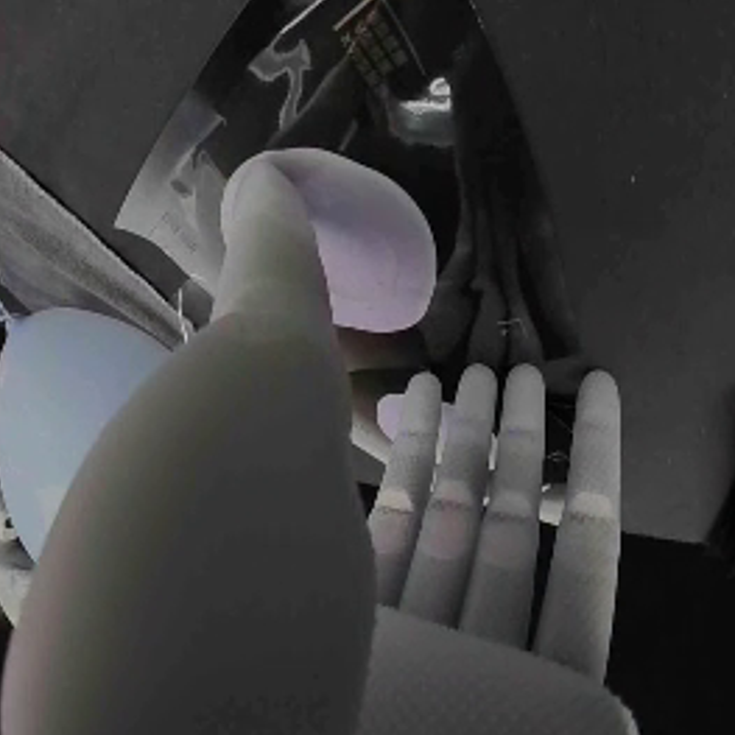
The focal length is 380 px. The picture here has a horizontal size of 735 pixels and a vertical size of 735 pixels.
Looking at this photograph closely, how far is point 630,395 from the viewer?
15.5 cm

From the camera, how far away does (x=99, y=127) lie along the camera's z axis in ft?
0.397

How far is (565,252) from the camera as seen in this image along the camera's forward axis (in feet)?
0.389

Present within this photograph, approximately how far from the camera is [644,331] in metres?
0.128

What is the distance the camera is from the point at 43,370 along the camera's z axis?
0.185 m

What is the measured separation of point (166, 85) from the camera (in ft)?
0.348

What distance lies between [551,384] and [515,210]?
7.8 cm

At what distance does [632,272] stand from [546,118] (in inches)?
2.14

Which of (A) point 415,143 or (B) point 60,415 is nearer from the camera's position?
(A) point 415,143

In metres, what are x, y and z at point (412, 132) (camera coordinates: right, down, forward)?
(0.014, -0.055, 0.105)

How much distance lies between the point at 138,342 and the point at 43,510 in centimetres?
11.2

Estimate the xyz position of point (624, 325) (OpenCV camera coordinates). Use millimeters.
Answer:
(99, -15, 130)

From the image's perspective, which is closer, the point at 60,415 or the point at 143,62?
the point at 143,62

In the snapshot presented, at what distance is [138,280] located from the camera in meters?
0.203

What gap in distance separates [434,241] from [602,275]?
60 mm

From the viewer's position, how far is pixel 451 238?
0.424 ft

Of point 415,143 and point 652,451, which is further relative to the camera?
point 652,451
